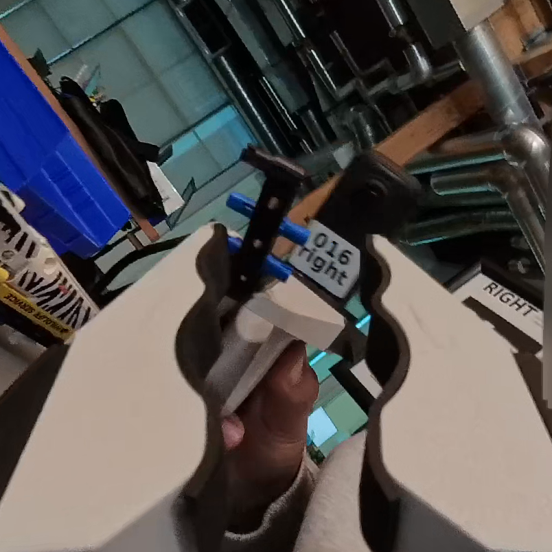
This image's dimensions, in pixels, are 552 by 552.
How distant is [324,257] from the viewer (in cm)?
31.3

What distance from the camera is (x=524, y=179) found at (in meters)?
2.842

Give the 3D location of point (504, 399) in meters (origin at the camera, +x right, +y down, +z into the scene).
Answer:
(0.035, 0.019, 0.081)

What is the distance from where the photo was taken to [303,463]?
0.318 metres

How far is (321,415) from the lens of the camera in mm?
4097

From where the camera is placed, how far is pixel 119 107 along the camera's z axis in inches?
73.03

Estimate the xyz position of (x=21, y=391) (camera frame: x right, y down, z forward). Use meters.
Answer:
(-0.039, 0.018, 0.086)

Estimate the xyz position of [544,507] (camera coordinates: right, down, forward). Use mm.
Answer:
(33, 29, 66)

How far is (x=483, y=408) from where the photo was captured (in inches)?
3.16

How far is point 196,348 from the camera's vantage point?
0.098 metres

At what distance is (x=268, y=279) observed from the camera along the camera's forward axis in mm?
156

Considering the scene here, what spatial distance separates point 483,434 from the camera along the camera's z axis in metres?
0.076
